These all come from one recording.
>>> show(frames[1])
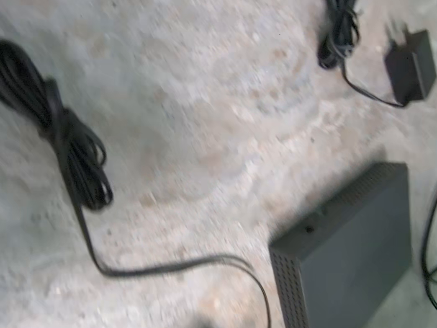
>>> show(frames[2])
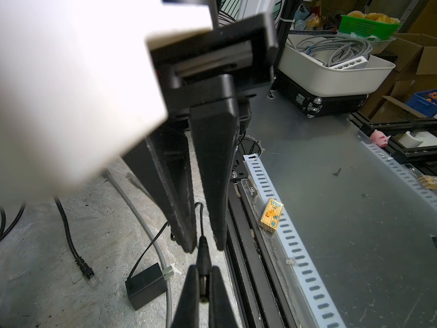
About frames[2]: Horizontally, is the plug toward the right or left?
left

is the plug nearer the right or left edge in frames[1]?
right

